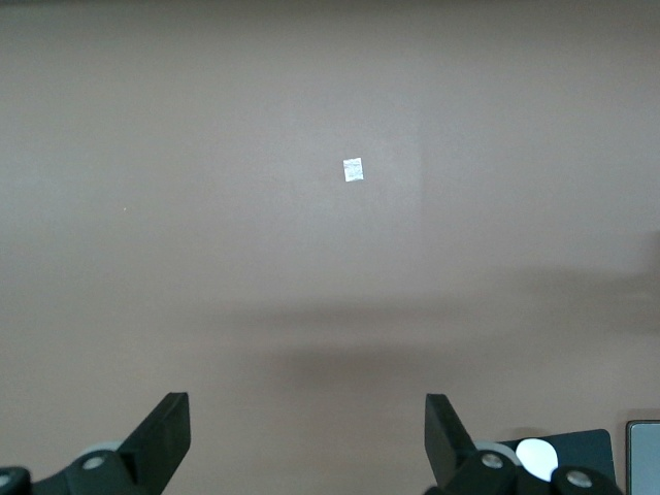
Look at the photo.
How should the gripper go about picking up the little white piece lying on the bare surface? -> Bring the fingertips right down to the surface and close gently on its edges, since it looks thin and flat.
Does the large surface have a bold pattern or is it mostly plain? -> It is mostly plain, with a smooth greyish-beige look and no bold pattern.
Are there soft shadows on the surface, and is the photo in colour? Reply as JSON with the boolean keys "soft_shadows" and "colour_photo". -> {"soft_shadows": true, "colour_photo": true}
Quick check: how far is the small white tag at (353, 169) from pixel (545, 425)? Roughly is fine. -> 0.45 m
